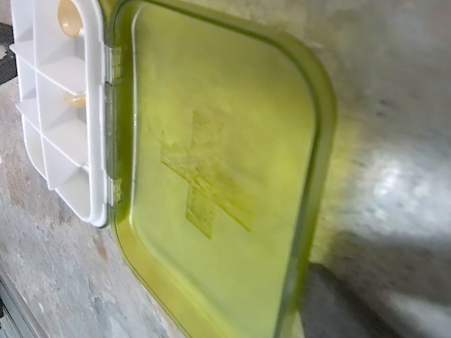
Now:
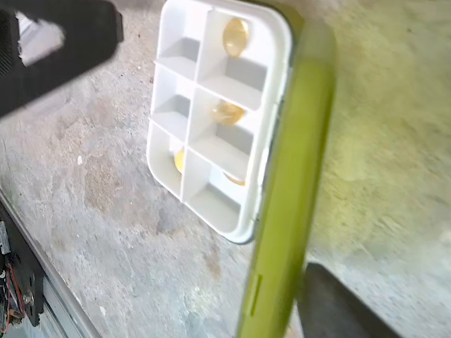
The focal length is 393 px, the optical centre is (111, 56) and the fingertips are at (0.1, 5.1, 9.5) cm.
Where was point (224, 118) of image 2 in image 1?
[76, 100]
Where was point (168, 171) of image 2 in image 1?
[40, 162]
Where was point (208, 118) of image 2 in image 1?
[63, 103]
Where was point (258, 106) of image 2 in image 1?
[85, 89]
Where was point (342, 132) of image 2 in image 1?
[155, 96]
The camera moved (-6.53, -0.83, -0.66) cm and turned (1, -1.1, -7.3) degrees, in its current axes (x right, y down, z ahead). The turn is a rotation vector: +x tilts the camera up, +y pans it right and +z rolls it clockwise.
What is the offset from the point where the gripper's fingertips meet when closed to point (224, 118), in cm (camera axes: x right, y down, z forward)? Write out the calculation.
Same point in image 1: (76, 100)
Lens distortion: small
Corrected for the turn = (76, 100) rotated by (-1, 1.1, 7.3) degrees = (78, 103)
Disparity in x = 78 − 224 = -146 px
Pixels from centre = 78 − 111 = -33 px
Depth = (focal length × move right − pixels from centre × move ahead) ÷ disparity = (393 × (-6.53) − (-33) × (-0.66)) ÷ (-146) = (-2566.29 − 21.78) ÷ (-146) = -2588.07 ÷ (-146) = 17.7 cm
Right of the camera ≈ 5.1 cm
Down from the camera ≈ 2.6 cm
From the fingertips = (right, down, depth) − fingertips = (5.1, 2.6, 17.7) − (0.1, 5.1, 9.5) = (5.0, -2.5, 8.2) cm
Between the fingers? no
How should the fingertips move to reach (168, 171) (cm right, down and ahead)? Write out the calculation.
Same point in image 1: (40, 162)
Lens distortion: small
Corrected for the turn = (40, 162) rotated by (-1, 1.1, 7.3) degrees = (34, 160)
Disparity in x = 34 − 168 = -134 px
Pixels from centre = 34 − 111 = -77 px
Depth = (focal length × move right − pixels from centre × move ahead) ÷ disparity = (393 × (-6.53) − (-77) × (-0.66)) ÷ (-134) = (-2566.29 − 50.82) ÷ (-134) = -2617.11 ÷ (-134) = 19.5 cm
Right of the camera ≈ 2.8 cm
Down from the camera ≈ 5.3 cm
From the fingertips = (right, down, depth) − fingertips = (2.8, 5.3, 19.5) − (0.1, 5.1, 9.5) = (2.7, 0.2, 10.0) cm
Between the fingers? no
